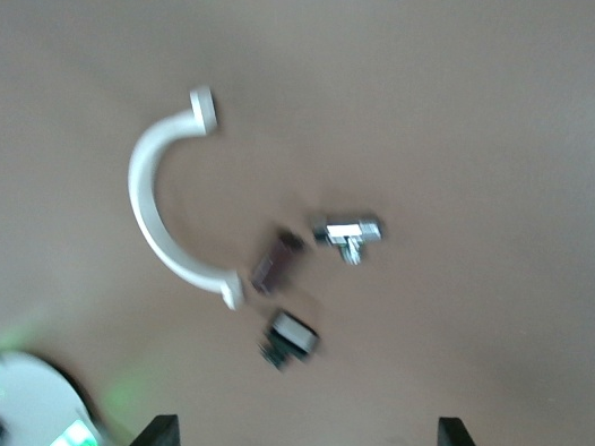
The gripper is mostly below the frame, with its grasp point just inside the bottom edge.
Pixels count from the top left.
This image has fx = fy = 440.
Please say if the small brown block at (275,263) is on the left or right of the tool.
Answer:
Left.
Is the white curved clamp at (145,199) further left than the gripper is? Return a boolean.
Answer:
True
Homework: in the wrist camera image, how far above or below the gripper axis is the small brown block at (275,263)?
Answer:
52 millimetres up.
